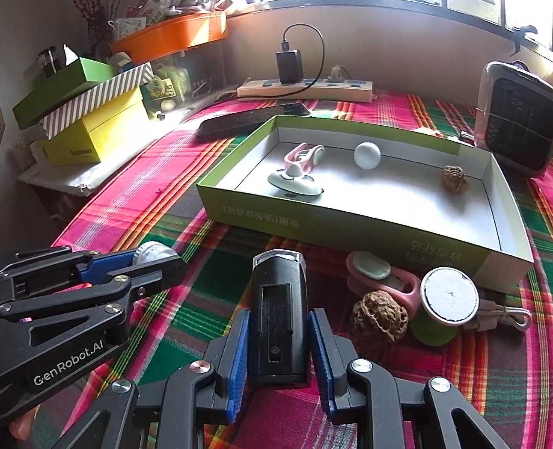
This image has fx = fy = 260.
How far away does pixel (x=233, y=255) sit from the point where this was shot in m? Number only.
0.185
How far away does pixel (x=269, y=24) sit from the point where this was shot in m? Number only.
0.500
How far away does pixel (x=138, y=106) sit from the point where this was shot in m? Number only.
0.432
